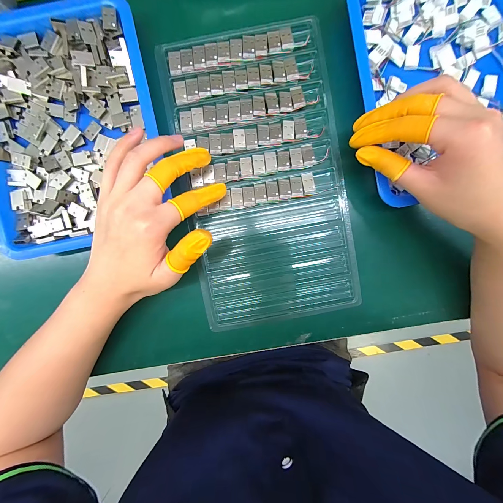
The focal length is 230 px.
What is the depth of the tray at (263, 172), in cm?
23.9
